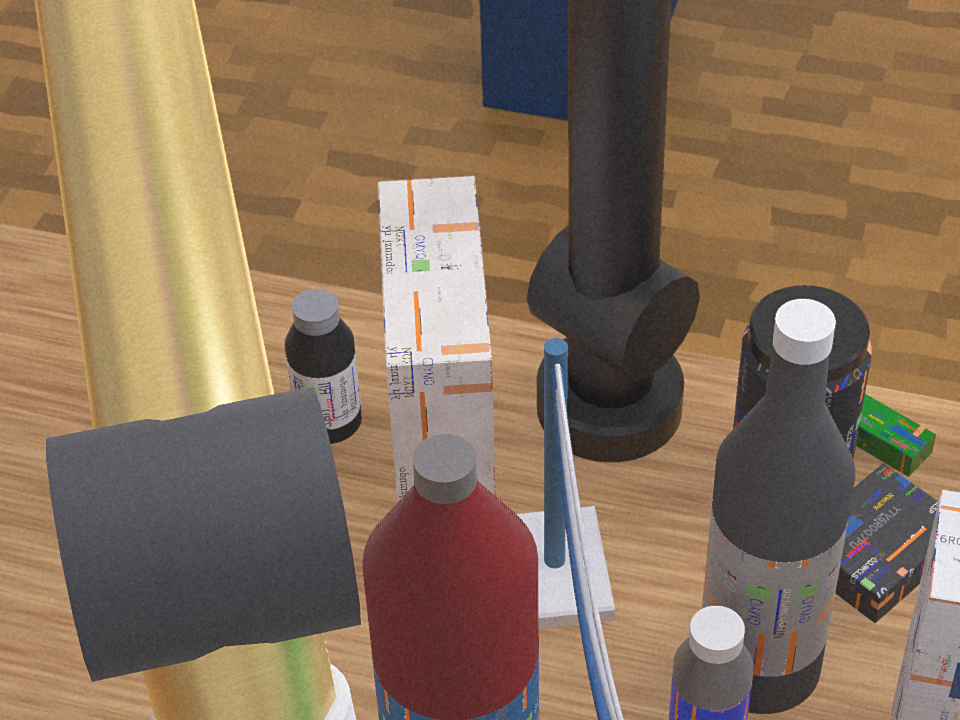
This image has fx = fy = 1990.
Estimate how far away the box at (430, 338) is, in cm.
114.8
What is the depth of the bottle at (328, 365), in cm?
131.7
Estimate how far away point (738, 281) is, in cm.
268.9
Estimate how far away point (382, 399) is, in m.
1.38
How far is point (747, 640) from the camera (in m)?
1.15
